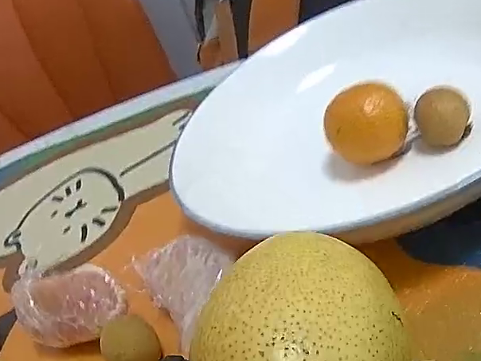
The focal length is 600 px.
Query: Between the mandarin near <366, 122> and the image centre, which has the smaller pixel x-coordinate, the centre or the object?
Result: the centre
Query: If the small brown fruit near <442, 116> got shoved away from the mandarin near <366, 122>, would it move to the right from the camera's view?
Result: yes
